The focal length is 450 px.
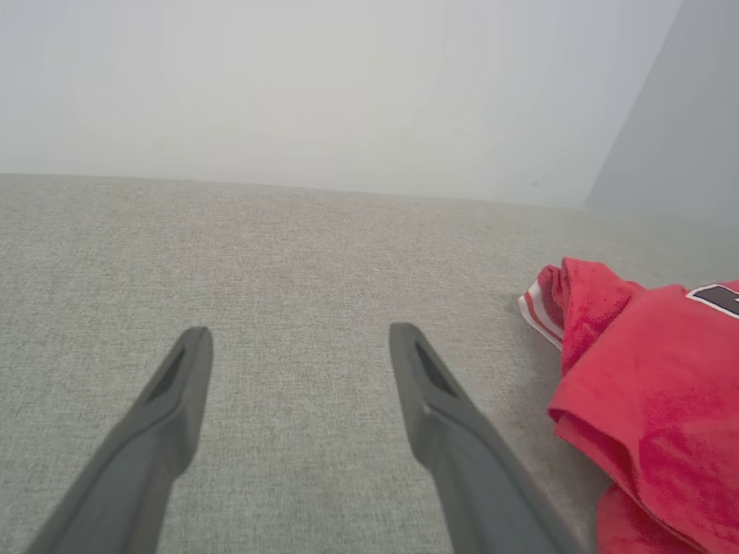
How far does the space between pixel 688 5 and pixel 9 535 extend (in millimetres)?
872

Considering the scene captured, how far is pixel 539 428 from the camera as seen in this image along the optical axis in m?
0.229

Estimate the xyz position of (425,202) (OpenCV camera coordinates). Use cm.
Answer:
(5.3, -7.3, 44.7)

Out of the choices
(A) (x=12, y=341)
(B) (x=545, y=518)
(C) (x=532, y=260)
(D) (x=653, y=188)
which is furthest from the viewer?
(D) (x=653, y=188)

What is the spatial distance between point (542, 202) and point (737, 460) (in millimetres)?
641

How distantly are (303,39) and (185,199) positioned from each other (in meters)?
0.301

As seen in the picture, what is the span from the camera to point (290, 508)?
172mm

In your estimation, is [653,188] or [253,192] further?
[653,188]

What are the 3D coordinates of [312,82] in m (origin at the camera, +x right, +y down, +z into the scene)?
(-0.075, -0.255, 0.584)

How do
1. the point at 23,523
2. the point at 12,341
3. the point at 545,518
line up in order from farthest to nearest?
the point at 12,341, the point at 23,523, the point at 545,518

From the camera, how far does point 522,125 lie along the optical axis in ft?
2.253

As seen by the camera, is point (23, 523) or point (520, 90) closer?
point (23, 523)

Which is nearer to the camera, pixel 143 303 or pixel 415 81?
pixel 143 303

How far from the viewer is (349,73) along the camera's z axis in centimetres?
58.9

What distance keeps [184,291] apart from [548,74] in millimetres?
603

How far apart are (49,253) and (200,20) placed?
382 millimetres

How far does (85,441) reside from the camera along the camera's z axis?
0.563 feet

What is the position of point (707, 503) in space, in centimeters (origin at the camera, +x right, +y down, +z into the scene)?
(12.6, 8.5, 17.4)

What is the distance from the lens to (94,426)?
17.8 cm

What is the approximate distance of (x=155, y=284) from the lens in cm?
25.7

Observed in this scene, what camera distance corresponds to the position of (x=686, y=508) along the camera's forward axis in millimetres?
174

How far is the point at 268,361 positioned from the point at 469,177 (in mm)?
567

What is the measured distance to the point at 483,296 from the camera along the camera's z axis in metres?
0.308
